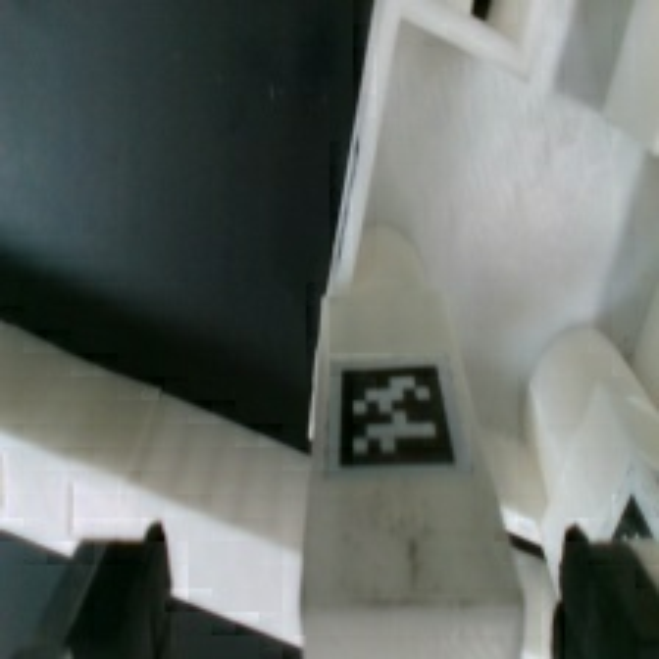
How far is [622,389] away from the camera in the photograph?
0.128m

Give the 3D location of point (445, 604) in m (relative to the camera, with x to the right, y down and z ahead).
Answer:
(0.015, 0.022, 0.064)

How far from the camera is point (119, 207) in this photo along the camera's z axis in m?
0.147

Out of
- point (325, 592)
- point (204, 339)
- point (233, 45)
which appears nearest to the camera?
point (325, 592)

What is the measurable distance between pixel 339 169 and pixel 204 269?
0.157ft

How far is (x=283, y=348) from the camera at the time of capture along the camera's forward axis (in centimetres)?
15.7

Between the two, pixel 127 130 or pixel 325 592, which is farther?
pixel 127 130

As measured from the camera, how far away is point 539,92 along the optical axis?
13.1cm

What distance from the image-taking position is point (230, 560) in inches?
5.60

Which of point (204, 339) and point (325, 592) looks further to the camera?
point (204, 339)

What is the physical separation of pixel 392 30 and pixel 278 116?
4.6 centimetres

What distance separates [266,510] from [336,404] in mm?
65

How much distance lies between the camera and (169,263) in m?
0.151

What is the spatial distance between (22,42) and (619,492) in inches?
6.87

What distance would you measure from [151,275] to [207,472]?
0.041m

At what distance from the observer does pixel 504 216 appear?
0.140m

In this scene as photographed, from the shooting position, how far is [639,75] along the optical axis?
0.422ft

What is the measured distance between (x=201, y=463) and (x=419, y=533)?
9.8 cm

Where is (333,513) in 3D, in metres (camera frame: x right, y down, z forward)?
(0.000, 0.017, 0.074)

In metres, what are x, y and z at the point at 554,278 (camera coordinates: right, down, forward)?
(0.068, -0.008, 0.145)

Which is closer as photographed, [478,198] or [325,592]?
[325,592]

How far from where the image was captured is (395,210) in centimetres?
14.1

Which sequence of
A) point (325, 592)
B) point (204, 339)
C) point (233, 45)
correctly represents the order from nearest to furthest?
point (325, 592), point (233, 45), point (204, 339)
